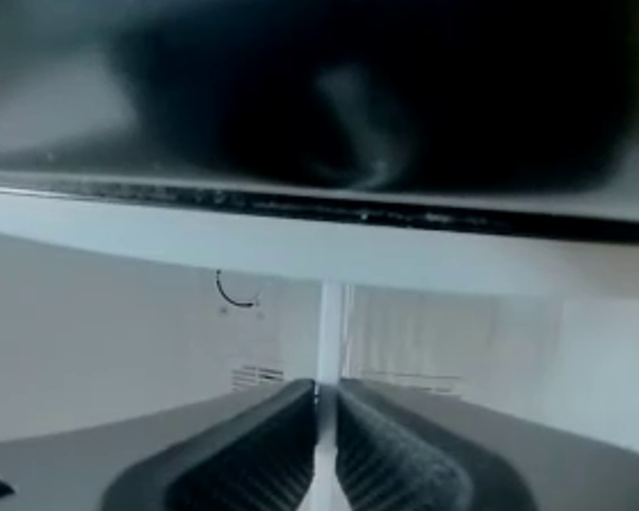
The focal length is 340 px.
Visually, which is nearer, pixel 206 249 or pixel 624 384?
pixel 206 249

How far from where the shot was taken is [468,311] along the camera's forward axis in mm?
253

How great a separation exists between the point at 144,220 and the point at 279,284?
0.211 m

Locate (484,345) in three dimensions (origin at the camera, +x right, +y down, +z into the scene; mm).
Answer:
(129, 73, 256)

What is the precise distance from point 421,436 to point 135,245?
2.89 inches

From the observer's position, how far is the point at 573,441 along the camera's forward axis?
0.061m

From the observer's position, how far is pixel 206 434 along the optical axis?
7.4 centimetres

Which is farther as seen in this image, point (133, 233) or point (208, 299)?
point (208, 299)

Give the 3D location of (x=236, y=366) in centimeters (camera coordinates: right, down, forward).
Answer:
(-7.1, 9.6, 29.2)

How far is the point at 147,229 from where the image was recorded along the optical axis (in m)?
0.066

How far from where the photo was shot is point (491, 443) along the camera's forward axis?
0.220 ft

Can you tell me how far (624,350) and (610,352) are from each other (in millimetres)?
12

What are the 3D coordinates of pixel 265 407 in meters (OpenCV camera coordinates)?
(-0.014, 0.041, 0.091)

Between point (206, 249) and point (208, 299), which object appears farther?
point (208, 299)

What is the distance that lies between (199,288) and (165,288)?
3.2 cm

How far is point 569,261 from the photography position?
0.049 metres

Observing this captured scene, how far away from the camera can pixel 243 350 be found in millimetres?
288

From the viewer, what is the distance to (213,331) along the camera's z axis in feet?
0.946

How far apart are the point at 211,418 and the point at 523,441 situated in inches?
2.86

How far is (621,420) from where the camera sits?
22.7cm

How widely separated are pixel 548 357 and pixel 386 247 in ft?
0.905
